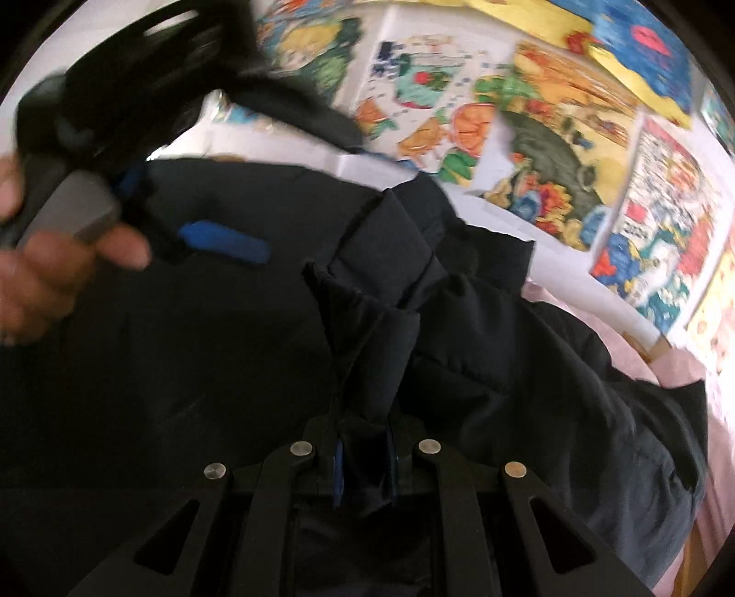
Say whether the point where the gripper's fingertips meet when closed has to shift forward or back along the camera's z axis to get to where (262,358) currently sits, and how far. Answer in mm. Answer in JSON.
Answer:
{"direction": "forward", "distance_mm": 46}

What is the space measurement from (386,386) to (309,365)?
9.4 centimetres

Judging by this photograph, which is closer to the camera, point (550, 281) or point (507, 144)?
point (507, 144)

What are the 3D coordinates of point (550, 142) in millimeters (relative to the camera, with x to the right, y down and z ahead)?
(328, -311, 340)

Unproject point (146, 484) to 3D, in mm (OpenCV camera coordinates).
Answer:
(-104, 80, 88)

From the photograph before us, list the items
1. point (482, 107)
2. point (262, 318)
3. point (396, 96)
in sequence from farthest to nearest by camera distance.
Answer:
point (396, 96), point (482, 107), point (262, 318)

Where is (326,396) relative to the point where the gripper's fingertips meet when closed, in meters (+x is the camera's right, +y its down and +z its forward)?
(-0.023, 0.010, 0.036)

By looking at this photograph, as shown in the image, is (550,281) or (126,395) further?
(550,281)

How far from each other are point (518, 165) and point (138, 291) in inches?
22.60

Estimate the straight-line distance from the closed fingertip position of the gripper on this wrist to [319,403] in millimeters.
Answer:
43

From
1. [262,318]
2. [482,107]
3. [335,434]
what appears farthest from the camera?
[482,107]

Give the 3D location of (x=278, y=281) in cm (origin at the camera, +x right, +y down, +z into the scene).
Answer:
(-6.8, -3.0, 21.9)

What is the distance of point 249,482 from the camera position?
0.204 ft

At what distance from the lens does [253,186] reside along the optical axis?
1.073ft

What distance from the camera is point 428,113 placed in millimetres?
418

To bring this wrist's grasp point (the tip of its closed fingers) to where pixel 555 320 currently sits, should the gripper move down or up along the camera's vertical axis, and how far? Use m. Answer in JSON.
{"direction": "up", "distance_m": 0.035}

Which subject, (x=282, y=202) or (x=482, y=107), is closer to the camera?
(x=282, y=202)

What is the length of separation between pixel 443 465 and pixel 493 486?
1.6cm

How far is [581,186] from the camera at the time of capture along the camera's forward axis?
34.6 centimetres

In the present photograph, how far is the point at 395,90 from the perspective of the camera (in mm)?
420

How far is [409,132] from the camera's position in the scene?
44.9 cm

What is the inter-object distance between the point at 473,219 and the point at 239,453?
20.37 inches

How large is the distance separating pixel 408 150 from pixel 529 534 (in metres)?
0.57

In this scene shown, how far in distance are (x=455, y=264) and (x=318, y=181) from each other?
0.23 meters

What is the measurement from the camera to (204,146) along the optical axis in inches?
29.00

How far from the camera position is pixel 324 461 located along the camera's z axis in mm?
70

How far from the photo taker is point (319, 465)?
0.07 m
